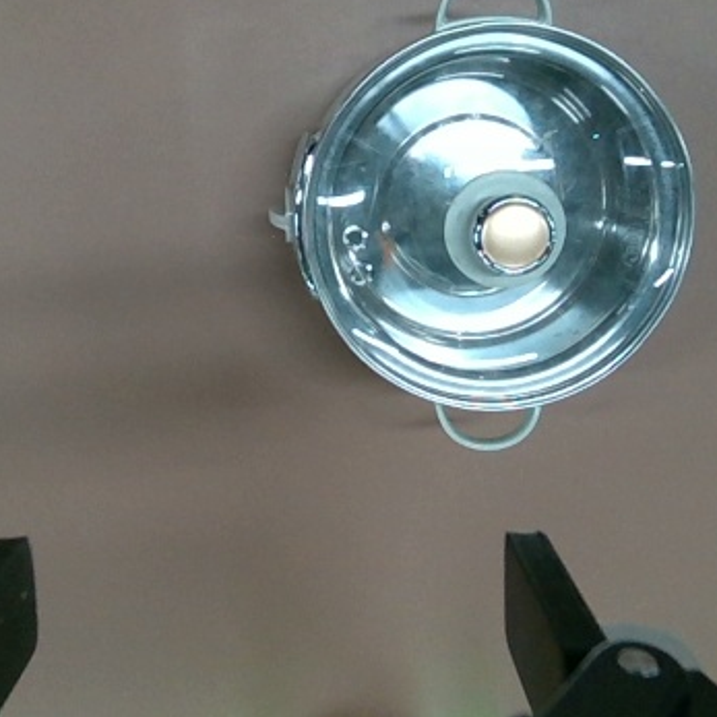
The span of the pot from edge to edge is twenty-four centimetres.
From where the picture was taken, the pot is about forty-five centimetres away.
